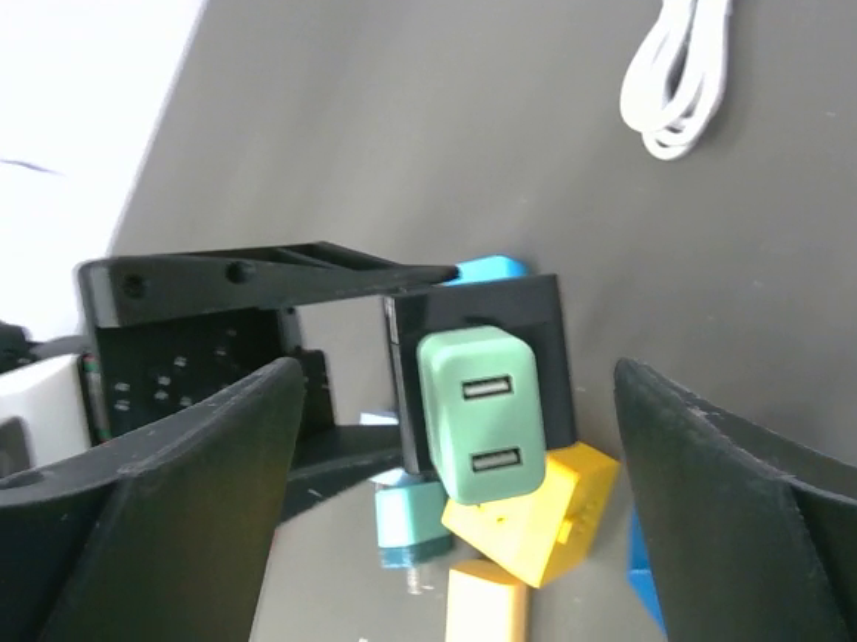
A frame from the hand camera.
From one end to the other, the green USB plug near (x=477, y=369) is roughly 5.2 cm.
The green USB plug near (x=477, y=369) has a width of 3.5 cm.
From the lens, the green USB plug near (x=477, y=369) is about 17.3 cm away.
